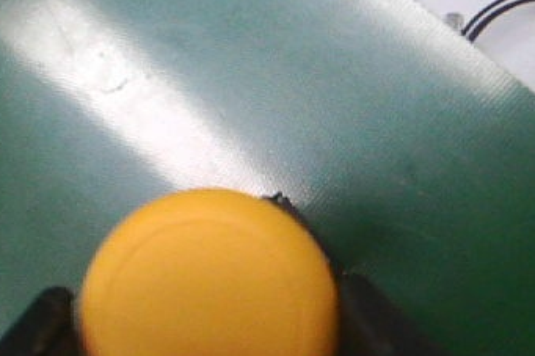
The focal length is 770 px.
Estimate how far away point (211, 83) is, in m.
0.192
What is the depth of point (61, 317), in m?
0.100
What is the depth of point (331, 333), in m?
0.102
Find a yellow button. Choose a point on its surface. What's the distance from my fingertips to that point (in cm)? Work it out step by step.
Where the fingertips would meet: pixel (217, 342), depth ≈ 11.7 cm
Yellow button: pixel (211, 301), depth ≈ 10.8 cm
Forward = object depth − fingertip depth = 10.8 − 11.7 = -0.9 cm
Right of the fingertips ≈ -0.1 cm
Down from the fingertips ≈ -0.8 cm
Total distance = √(forward² + right² + down²) = √((-0.9)² + (-0.1)² + (-0.8)²) = 1.2 cm
